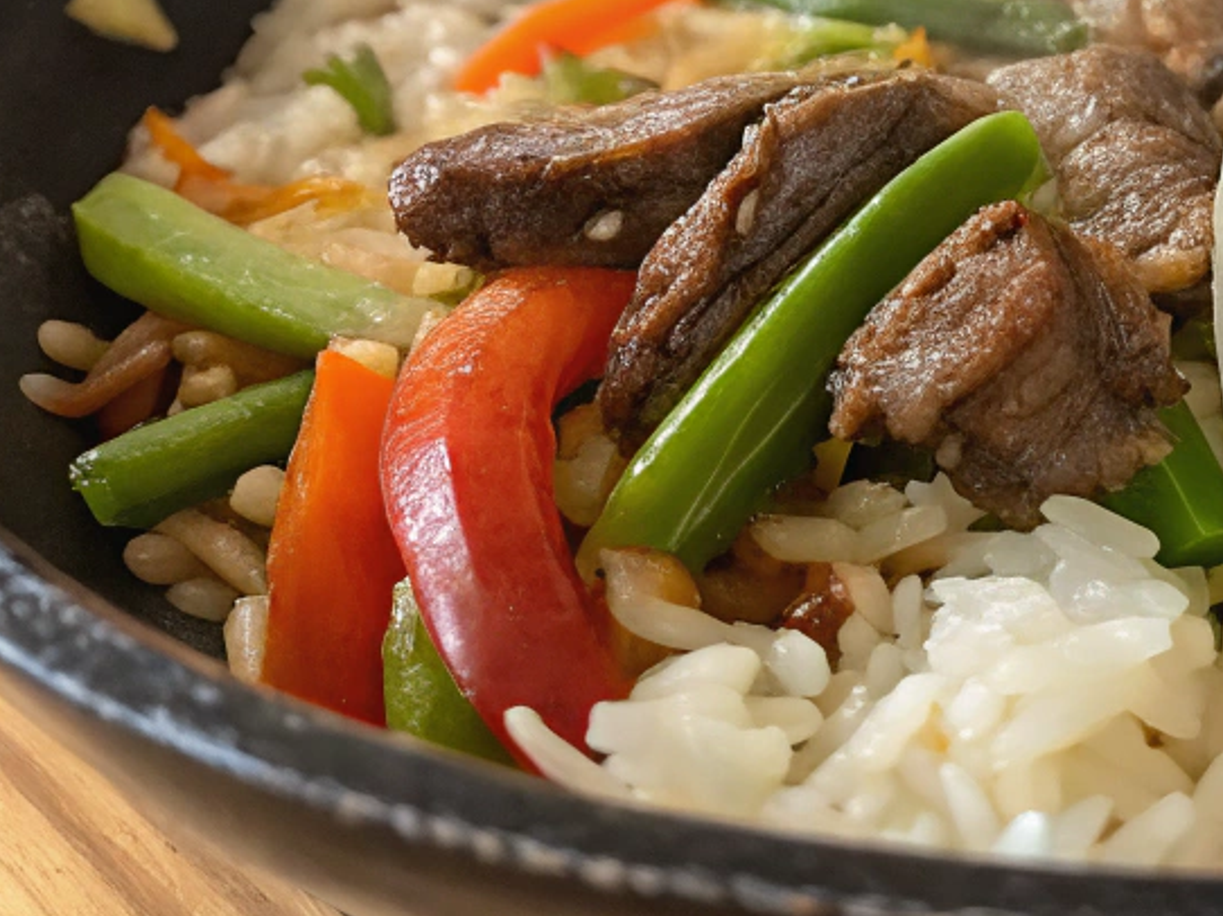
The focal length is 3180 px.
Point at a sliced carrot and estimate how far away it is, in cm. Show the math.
Location: (335, 547)
Edge pixels: (326, 705), (339, 353)
Apparent span = sqrt((339 - 326)^2 + (705 - 353)^2) = 352 px
Physical span ≈ 3.4 cm
Depth = focal length * physical span / apparent span = 3180 * 3.4 / 352 = 30.7 cm
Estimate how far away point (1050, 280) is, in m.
0.298
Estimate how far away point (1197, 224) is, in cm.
32.1
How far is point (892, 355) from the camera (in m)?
0.301
